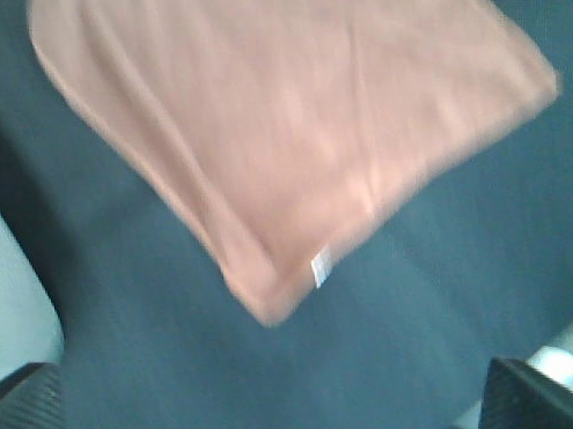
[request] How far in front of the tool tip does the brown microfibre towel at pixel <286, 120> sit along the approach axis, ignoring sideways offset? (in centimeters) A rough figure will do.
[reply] 37 centimeters or so.
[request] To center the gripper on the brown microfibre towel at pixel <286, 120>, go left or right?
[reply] Looks like right.
